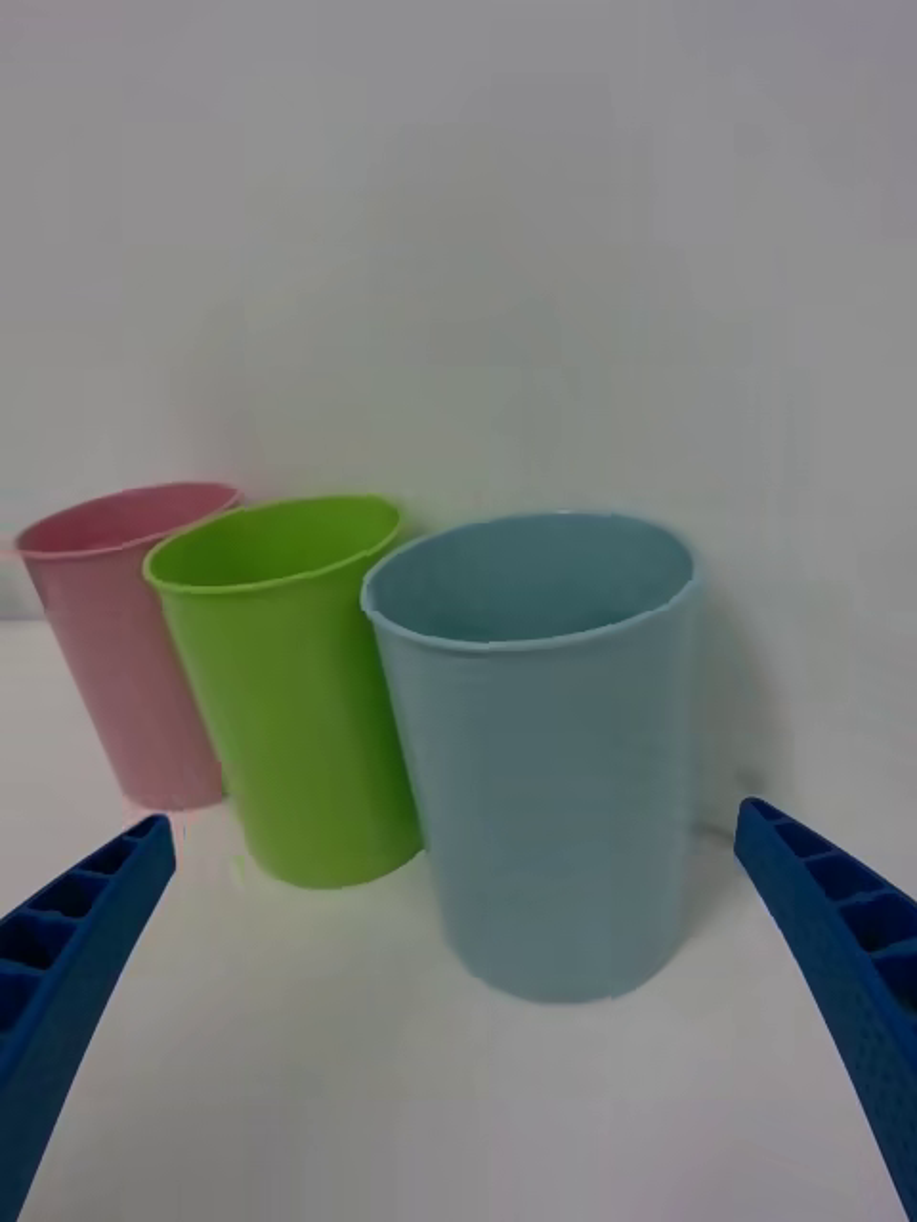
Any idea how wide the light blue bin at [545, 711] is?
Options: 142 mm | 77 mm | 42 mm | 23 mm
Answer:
142 mm
